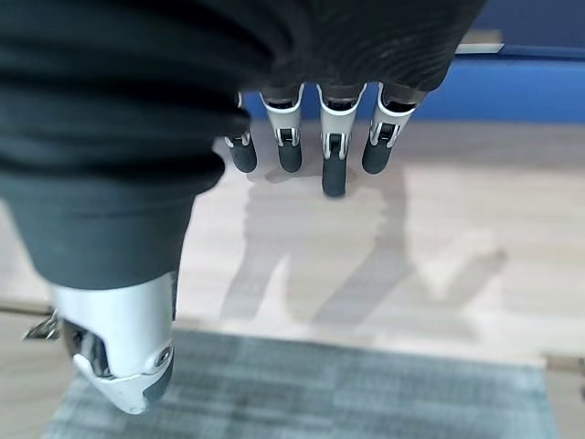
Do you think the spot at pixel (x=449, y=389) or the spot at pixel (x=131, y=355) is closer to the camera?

spot at pixel (x=131, y=355)

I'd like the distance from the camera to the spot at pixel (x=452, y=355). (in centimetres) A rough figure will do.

13

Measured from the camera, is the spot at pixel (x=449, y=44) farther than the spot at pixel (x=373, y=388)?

No.

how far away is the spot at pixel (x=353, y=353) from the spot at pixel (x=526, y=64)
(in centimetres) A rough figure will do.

18

